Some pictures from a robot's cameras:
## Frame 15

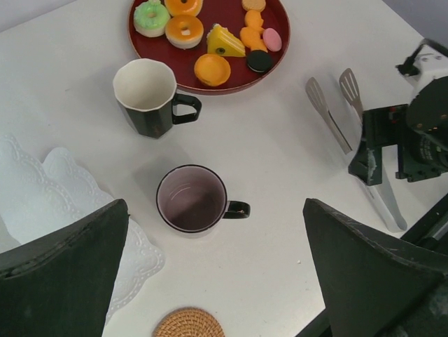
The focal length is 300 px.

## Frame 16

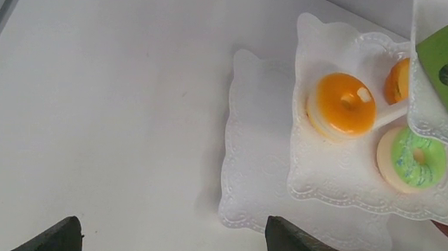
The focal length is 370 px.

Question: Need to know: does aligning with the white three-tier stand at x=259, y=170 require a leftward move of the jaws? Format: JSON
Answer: {"answer": false}

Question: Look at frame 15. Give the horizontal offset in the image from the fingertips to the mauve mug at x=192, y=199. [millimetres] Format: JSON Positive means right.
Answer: {"right_mm": -38}

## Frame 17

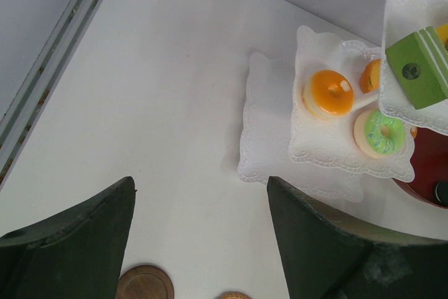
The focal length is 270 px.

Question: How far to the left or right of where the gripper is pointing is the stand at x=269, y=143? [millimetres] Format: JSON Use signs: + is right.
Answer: {"right_mm": 120}

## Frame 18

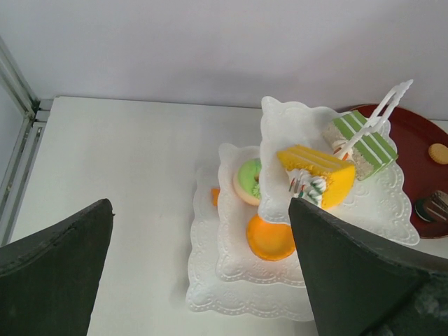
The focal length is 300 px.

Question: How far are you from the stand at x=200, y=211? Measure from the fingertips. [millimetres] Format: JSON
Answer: {"answer_mm": 385}

